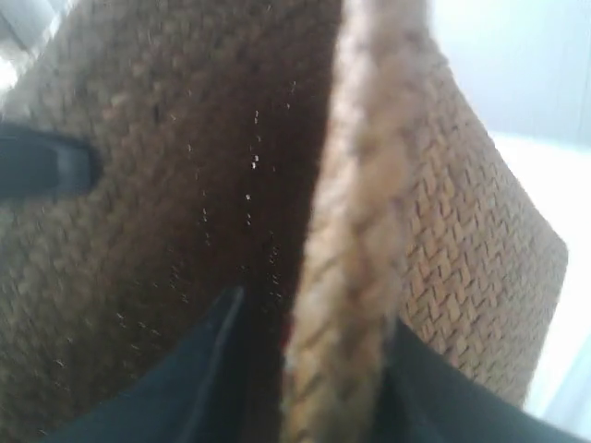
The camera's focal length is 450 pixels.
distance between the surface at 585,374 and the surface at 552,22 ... 22 inches.
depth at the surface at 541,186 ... 25 inches.
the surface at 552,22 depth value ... 29 inches.
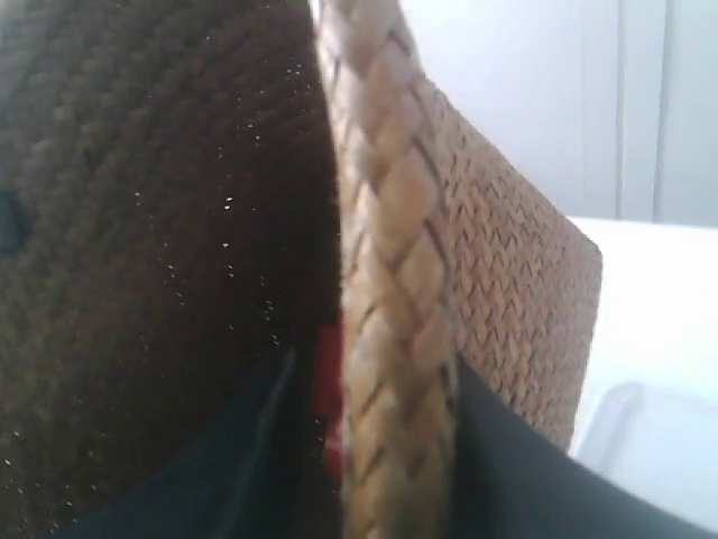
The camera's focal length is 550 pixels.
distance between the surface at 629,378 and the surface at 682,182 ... 18 inches.
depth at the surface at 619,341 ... 18 inches.
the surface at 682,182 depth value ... 30 inches.
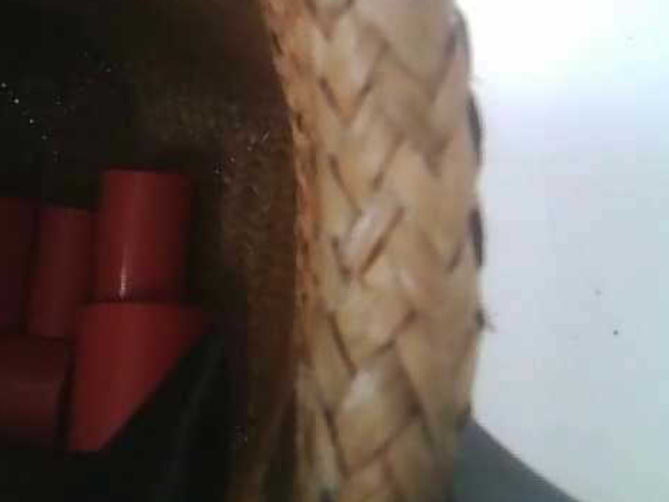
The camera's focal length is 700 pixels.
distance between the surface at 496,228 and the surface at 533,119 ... 2 inches.
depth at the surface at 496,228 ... 13 inches.
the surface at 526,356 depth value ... 13 inches.
